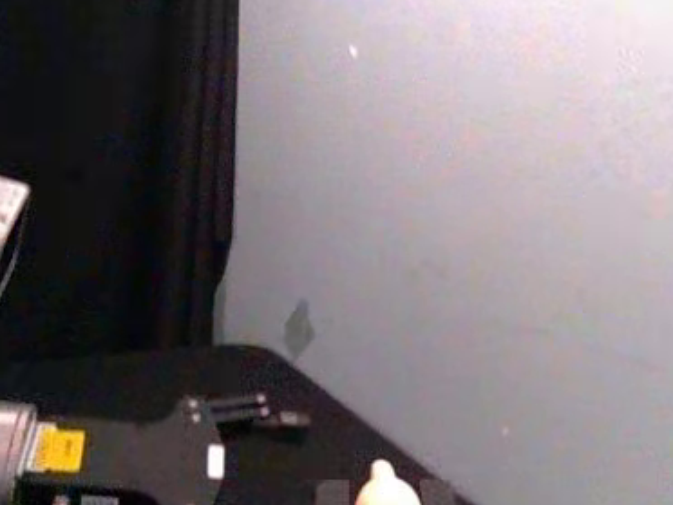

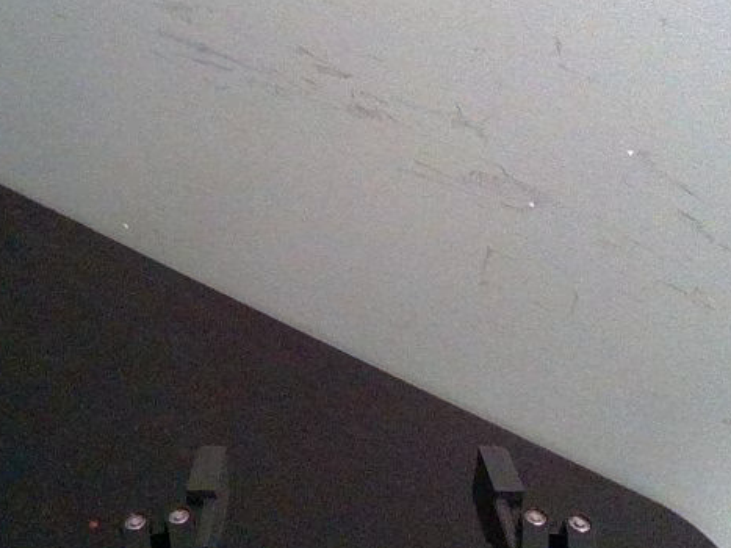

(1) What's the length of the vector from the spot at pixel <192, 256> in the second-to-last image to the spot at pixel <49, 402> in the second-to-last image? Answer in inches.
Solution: around 13.0 in
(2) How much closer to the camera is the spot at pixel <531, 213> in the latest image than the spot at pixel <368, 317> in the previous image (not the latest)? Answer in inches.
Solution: 13.4 in
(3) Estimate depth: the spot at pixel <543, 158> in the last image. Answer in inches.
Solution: around 14.9 in
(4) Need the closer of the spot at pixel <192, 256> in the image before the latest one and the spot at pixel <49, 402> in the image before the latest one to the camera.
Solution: the spot at pixel <49, 402> in the image before the latest one
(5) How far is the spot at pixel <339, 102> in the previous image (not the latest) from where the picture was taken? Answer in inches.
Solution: around 30.2 in
